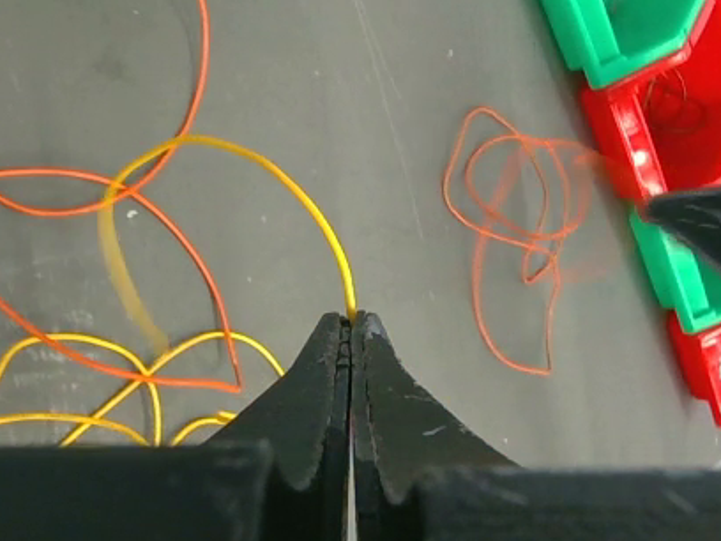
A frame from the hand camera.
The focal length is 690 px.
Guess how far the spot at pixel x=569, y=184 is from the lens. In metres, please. 0.516 metres
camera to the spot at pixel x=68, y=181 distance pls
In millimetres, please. 237 millimetres
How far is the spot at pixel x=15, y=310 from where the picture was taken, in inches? 8.7 inches
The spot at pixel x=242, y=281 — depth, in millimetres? 291 millimetres
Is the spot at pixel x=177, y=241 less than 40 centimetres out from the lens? Yes
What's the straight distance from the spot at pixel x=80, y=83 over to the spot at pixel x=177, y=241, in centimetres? 6.8 centimetres
